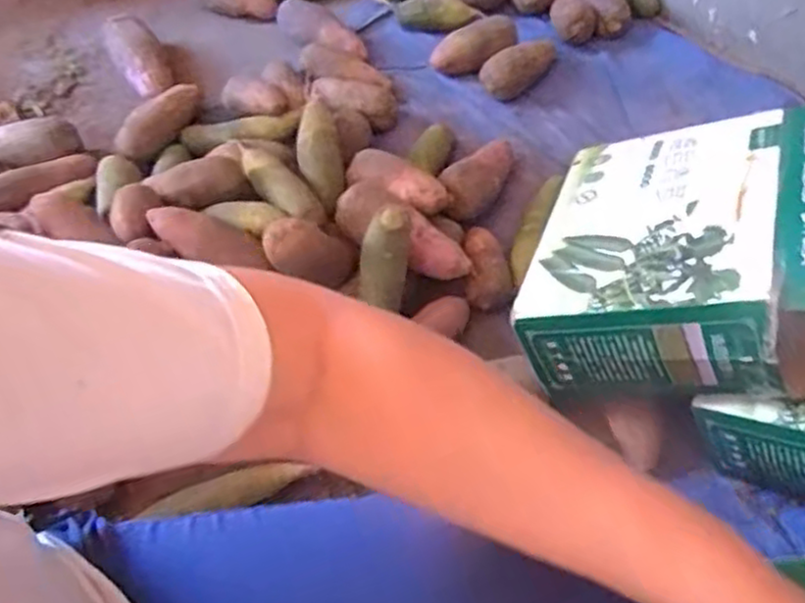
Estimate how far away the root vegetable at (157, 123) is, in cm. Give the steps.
Endpoints: (123, 156), (194, 84)
Actual size ~ 15.5 cm
Apparent size = sqrt((194 - 123)**2 + (156 - 84)**2) = 101 px
Focal length ~ 710 px
Depth = focal length * actual size / apparent size = 710 * 15.5 / 101 = 109.0 cm
